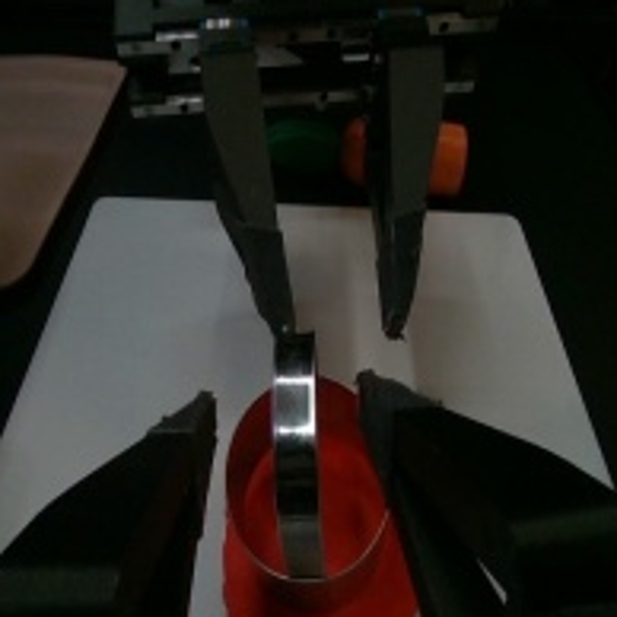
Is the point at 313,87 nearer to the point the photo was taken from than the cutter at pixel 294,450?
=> No.
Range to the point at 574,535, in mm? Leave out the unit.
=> 74
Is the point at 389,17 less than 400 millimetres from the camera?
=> Yes.
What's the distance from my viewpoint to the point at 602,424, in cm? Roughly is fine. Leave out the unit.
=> 23
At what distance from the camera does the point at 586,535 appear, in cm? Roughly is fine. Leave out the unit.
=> 7
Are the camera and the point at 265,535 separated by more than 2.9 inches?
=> Yes.
